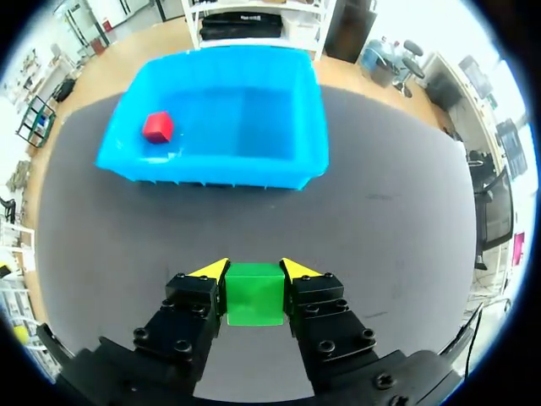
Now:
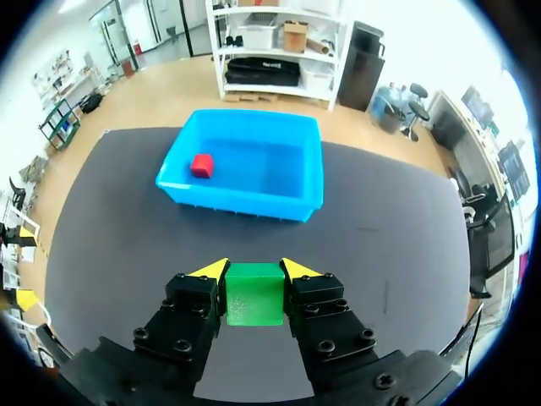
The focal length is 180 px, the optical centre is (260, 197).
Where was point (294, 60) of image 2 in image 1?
[275, 12]
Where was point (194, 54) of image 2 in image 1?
[167, 18]
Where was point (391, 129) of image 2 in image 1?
[384, 83]
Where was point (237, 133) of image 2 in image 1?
[203, 81]
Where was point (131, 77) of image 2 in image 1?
[102, 54]
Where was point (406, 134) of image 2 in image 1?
[399, 88]
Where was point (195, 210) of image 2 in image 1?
[156, 187]
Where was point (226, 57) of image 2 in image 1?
[200, 14]
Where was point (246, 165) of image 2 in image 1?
[216, 118]
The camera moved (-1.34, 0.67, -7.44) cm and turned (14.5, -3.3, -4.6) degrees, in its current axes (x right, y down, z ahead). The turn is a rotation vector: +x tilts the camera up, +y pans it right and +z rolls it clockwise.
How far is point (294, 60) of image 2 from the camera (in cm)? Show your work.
Match in image 1: (275, 12)
Lens distortion: too large to triangulate
Estimated depth: about 143.1 cm
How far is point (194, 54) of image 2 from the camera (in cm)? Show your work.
Match in image 1: (167, 18)
Lens distortion: too large to triangulate
Estimated depth: about 234.6 cm
